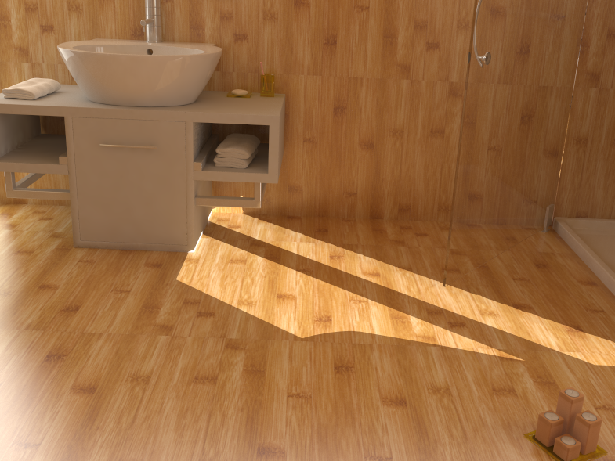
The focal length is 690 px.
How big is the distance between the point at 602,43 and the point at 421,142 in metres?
0.88

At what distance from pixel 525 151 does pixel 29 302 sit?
1.94 m

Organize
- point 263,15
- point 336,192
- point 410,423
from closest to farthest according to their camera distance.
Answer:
point 410,423
point 263,15
point 336,192

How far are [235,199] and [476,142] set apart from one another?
95cm

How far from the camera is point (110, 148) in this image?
8.69 feet

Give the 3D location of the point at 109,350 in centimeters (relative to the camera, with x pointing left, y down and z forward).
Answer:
(59, 35, 208)

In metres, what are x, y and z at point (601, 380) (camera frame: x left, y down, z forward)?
(-0.85, 0.44, 2.02)

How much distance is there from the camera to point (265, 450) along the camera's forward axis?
1.68 meters

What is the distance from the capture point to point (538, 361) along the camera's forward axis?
2108 millimetres

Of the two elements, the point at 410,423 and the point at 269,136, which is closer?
the point at 410,423

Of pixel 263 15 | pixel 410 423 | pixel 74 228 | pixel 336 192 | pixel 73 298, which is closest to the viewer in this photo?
pixel 410 423

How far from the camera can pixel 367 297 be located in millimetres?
2474

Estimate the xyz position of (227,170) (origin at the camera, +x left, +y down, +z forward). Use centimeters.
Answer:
(31, -24, 270)

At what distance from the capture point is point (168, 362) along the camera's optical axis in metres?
2.03

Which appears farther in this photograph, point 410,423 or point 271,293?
point 271,293

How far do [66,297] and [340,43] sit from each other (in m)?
1.54

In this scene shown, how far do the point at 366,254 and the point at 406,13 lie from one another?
41.2 inches

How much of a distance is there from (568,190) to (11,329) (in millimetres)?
2409

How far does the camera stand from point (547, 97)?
281 centimetres

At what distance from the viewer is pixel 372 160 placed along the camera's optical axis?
124 inches

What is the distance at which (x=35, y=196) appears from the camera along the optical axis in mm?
2752

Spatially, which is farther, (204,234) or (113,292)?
(204,234)

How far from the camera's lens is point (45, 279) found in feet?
8.25
